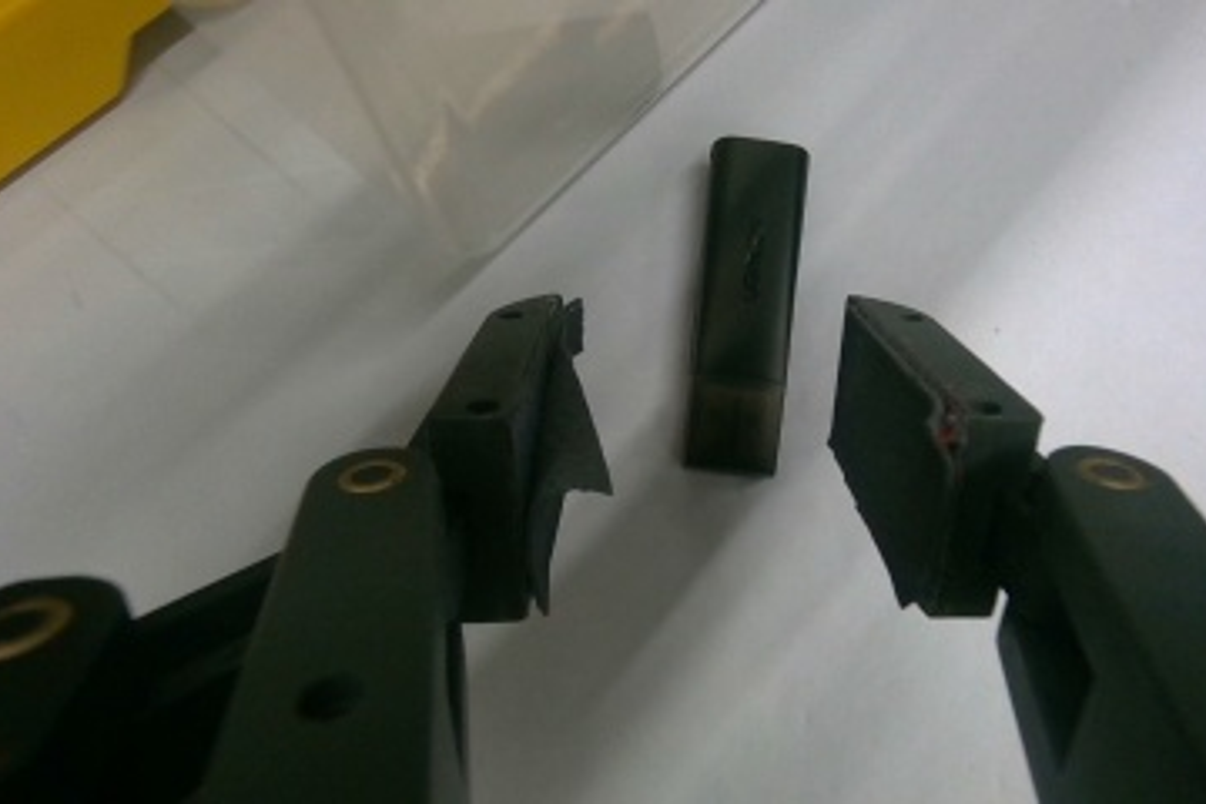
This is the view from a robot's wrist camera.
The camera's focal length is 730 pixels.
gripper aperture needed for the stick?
16 mm
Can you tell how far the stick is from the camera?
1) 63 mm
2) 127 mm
2) 127 mm
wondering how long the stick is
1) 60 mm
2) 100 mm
1) 60 mm
